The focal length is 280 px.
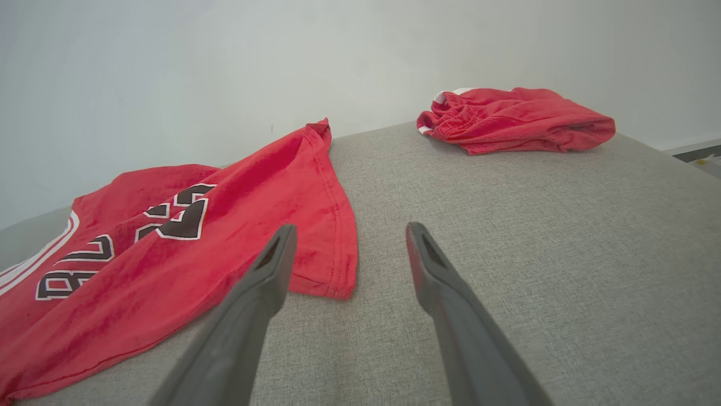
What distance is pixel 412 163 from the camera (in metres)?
0.31

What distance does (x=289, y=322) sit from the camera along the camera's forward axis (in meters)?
0.18

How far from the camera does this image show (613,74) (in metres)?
0.58

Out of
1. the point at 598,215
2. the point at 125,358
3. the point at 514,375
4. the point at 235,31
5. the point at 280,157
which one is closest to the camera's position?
the point at 514,375

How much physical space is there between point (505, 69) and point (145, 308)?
70.8 cm

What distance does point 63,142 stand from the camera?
1.875 ft

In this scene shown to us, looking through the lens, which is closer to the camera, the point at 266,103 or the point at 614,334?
the point at 614,334

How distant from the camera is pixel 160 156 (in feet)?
1.99

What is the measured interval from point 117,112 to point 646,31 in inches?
44.39

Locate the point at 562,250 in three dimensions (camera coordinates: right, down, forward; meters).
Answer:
(0.140, 0.018, 0.188)

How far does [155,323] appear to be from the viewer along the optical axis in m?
0.19

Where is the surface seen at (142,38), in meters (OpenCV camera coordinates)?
(-0.406, -0.345, 0.488)

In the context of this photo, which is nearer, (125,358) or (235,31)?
(125,358)

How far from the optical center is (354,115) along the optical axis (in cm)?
59.8

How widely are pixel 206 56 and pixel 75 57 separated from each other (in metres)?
0.25

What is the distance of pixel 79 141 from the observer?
0.57 m

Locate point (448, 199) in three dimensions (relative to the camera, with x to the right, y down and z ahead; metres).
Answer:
(0.079, -0.023, 0.251)

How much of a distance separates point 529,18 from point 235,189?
2.074 ft

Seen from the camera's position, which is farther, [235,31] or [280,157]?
[235,31]

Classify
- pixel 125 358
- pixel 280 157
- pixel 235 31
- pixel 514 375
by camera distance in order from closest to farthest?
pixel 514 375 < pixel 125 358 < pixel 280 157 < pixel 235 31

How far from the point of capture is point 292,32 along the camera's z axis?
507 millimetres

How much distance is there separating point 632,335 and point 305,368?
17.8cm

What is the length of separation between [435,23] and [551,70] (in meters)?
0.28
